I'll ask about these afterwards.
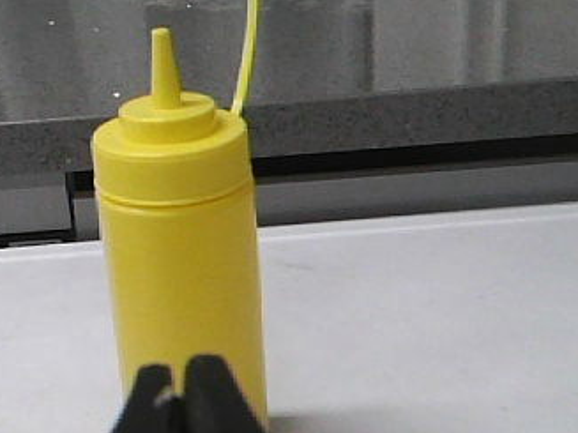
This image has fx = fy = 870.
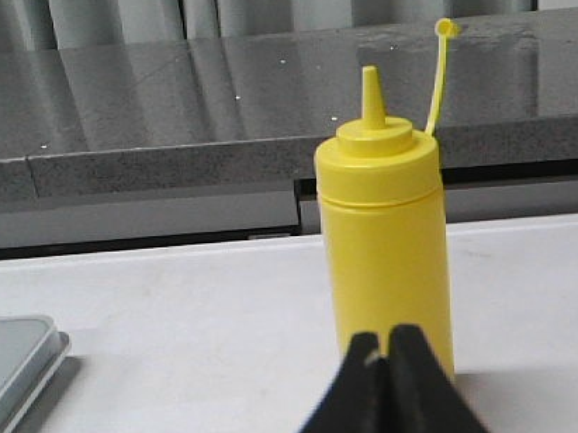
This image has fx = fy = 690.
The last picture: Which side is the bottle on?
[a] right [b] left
a
